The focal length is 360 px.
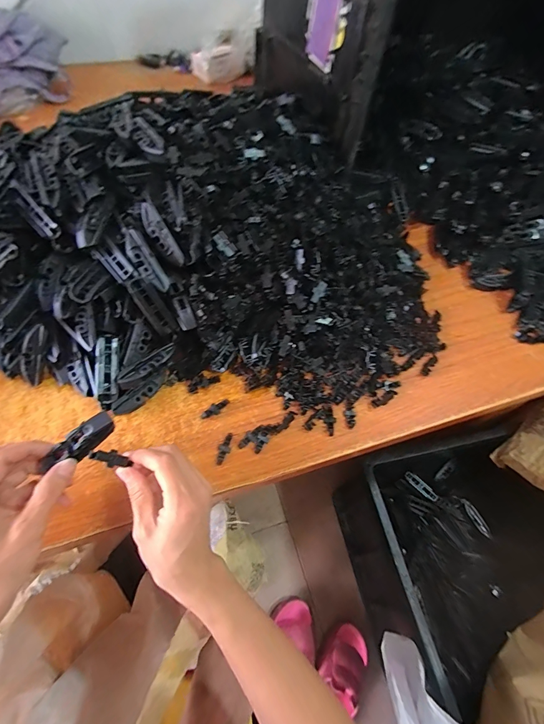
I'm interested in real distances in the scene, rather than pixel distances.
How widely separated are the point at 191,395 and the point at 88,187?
0.251 metres

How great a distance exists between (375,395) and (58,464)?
1.087ft

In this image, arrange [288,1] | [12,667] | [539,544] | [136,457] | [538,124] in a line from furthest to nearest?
[538,124]
[539,544]
[288,1]
[12,667]
[136,457]

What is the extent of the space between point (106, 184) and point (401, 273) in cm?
38.0

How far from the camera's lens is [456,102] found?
706mm

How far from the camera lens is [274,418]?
412 millimetres

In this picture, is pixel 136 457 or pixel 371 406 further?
pixel 371 406

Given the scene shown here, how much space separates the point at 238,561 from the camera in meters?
0.755

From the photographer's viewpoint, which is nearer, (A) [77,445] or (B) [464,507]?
(A) [77,445]

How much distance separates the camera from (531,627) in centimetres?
59.4

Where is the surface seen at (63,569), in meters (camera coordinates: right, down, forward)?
(-0.219, 0.219, 0.376)

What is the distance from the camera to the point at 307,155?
0.504 metres

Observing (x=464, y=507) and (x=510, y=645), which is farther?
(x=464, y=507)

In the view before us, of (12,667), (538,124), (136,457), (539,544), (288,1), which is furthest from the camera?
(538,124)

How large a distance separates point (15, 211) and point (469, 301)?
588mm

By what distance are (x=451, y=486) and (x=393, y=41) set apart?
0.911 meters

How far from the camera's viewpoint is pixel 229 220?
0.390 metres

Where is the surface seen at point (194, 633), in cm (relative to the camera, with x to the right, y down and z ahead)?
(-7.3, 25.7, 33.7)

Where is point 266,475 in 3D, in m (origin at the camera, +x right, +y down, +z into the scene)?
(-0.006, 0.120, 0.379)

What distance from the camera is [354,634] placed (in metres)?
0.773

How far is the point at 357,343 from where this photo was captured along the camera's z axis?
440 millimetres

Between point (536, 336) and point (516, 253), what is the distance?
14.6 centimetres

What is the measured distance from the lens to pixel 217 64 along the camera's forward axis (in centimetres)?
79.3
